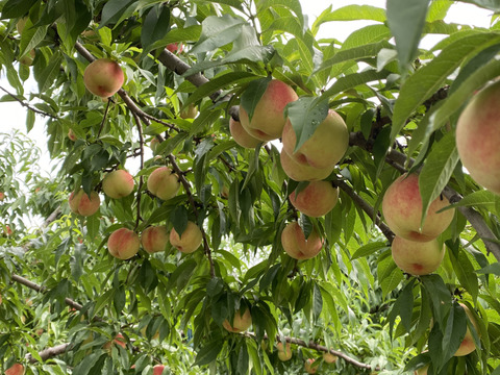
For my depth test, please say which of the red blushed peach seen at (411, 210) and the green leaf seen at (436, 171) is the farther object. The red blushed peach is deeper.
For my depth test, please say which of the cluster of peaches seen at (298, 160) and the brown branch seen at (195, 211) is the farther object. The brown branch is deeper.
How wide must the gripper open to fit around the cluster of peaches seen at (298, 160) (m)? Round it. 0.13 m or so.
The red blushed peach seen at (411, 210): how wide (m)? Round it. Around 0.08 m across.
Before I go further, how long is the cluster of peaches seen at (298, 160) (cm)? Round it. Somewhere around 20 cm.
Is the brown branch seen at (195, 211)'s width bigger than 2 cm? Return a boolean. False
